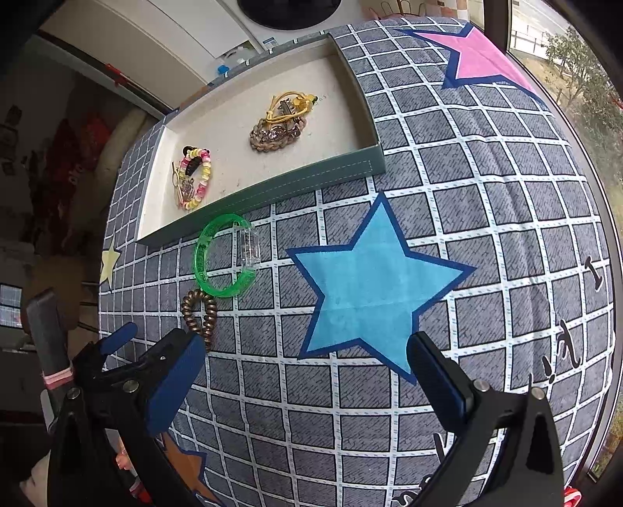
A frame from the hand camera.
Query: Tell me if the spot at pixel x=120, y=229 is beyond 20 cm from the camera.
Result: Yes.
Query: For this image, determine the depth of the spot at pixel x=300, y=186. Measure in centimeters. Roughly is fine. Tell me briefly.
Result: That's 18 cm.
Query: Guess how far the spot at pixel x=415, y=128 is from the lens. Measure in centimeters. Roughly is fine. Tell me briefly.
Result: Looks like 16 cm.
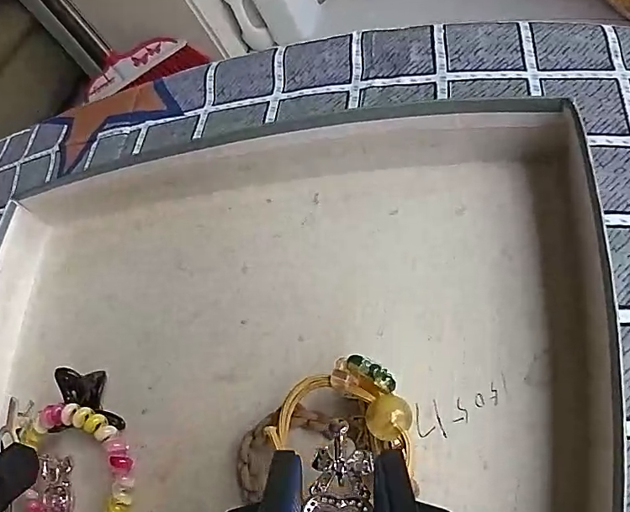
Query: Tell me if the spot at pixel x=257, y=42 is beyond 60 cm from the camera.
Result: Yes.
Query: For this image, determine the depth of the spot at pixel x=182, y=472. Measure in centimeters. Roughly is fine. Tell me briefly.
Result: That's 18 cm.
Query: Guess how far the spot at pixel x=235, y=495 is from the lens. Measure in centimeters. Roughly is fine. Tell me briefly.
Result: Looks like 17 cm.
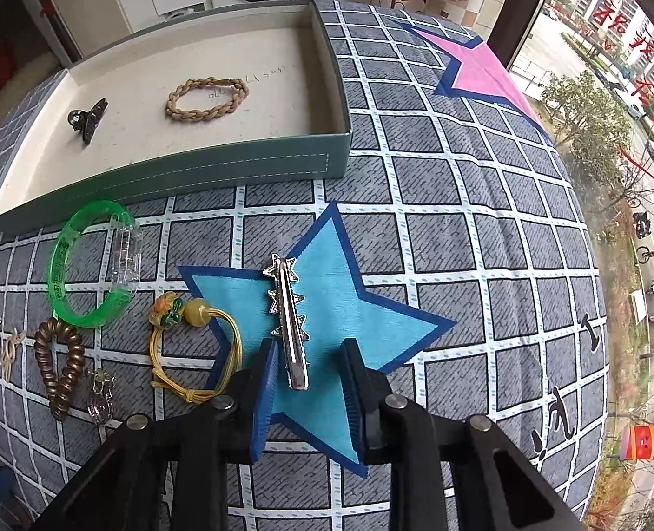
Query: Tell me if the spot at pixel x=101, y=304 is beyond 20 cm from the camera.
Result: No.
Query: For this image, determine the depth of the spot at pixel x=145, y=106. Measure in centimeters. Roughly is fine. Tell me briefly.
Result: That's 17 cm.
Query: Guess how far the spot at pixel x=234, y=266 is from the lens. Measure in centimeters. Roughly is fine. Tell me briefly.
Result: Looks like 14 cm.
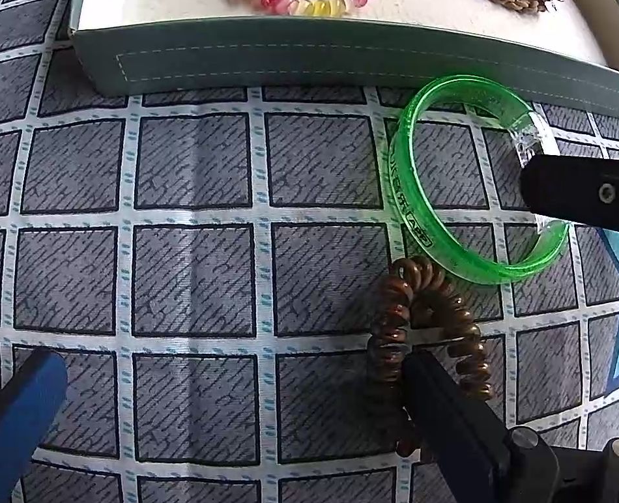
Query: Tell me if the spot at pixel x=303, y=32 is beyond 30 cm from the camera.
Result: No.
Query: For this image, determine the depth of the spot at pixel x=176, y=52. Measure in centimeters. Roughly is fine. Tell me briefly.
Result: That's 11 cm.
Query: Guess how far the spot at pixel x=314, y=341 is from the lens. Measure in centimeters. Roughly is fine. Tell me briefly.
Result: Looks like 12 cm.
